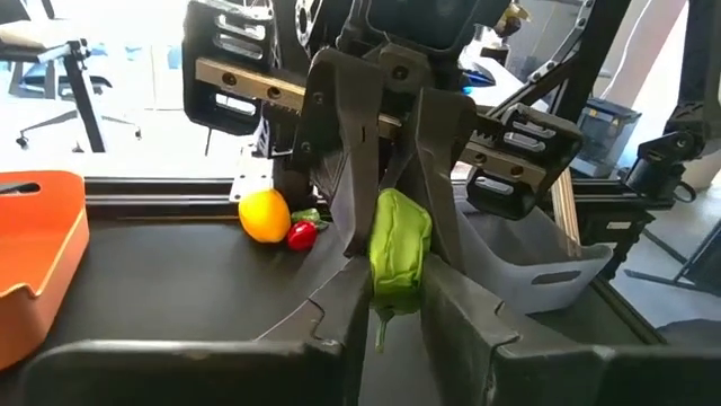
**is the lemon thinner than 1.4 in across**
No.

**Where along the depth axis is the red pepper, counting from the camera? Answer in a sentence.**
It's roughly 17.0 in from the lens.

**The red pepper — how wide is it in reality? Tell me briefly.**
Best guess: 1.4 in.

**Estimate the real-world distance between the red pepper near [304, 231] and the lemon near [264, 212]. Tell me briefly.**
Close to 2.0 in.

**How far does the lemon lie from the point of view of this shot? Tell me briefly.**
Close to 16.4 in.

